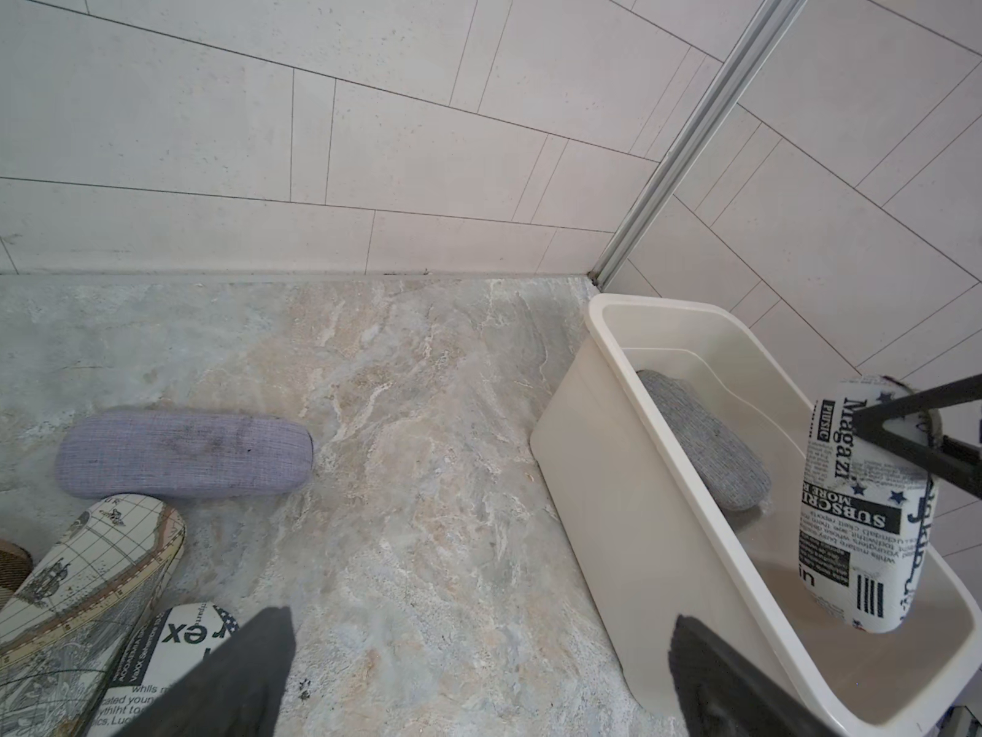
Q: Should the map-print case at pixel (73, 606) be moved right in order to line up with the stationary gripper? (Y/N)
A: Y
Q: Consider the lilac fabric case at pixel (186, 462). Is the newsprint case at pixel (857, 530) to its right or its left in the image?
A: right
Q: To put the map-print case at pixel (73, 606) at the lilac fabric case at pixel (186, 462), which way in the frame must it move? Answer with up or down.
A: up
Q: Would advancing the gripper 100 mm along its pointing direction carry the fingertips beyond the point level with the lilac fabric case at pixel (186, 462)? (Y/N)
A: N
